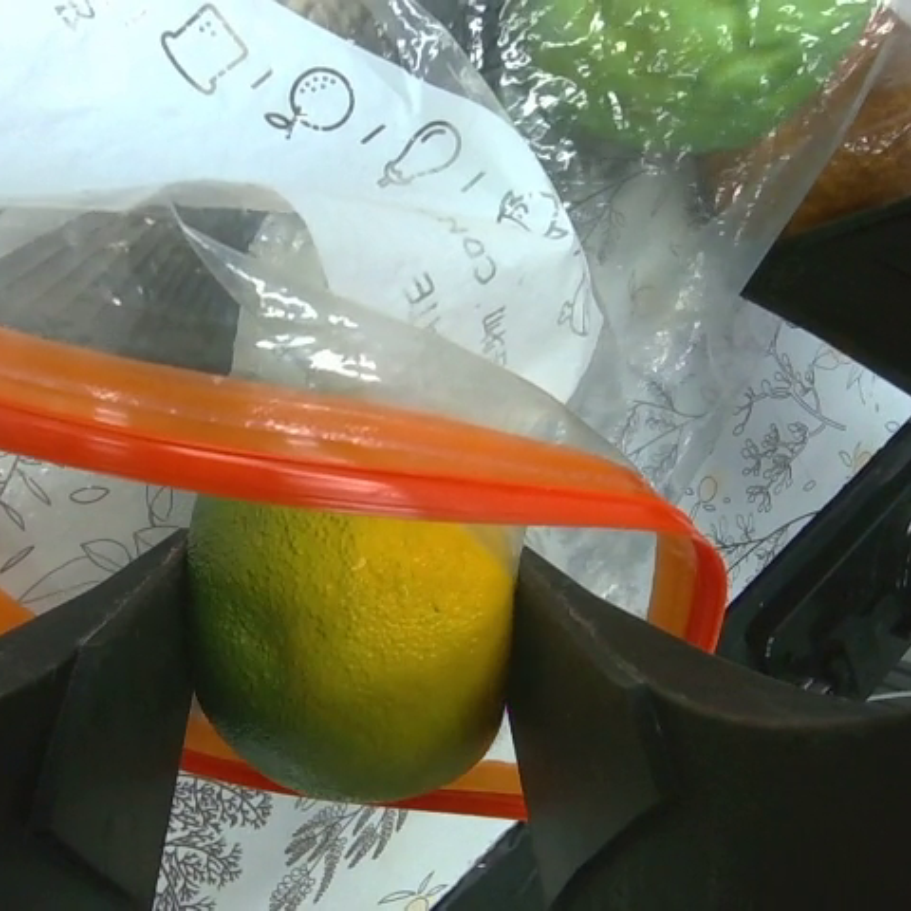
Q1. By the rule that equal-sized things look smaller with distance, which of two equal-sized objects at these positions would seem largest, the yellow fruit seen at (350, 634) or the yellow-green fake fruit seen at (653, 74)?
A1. the yellow fruit

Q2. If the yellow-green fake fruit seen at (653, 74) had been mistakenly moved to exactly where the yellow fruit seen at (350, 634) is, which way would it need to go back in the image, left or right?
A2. right

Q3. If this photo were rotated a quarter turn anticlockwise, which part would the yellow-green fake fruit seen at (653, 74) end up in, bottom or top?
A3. top

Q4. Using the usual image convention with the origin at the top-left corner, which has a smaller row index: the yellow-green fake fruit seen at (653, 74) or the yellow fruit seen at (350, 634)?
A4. the yellow-green fake fruit

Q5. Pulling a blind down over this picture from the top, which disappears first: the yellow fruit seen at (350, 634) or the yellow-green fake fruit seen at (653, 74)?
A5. the yellow-green fake fruit

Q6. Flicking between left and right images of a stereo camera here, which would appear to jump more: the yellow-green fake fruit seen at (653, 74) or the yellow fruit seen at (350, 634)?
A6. the yellow fruit

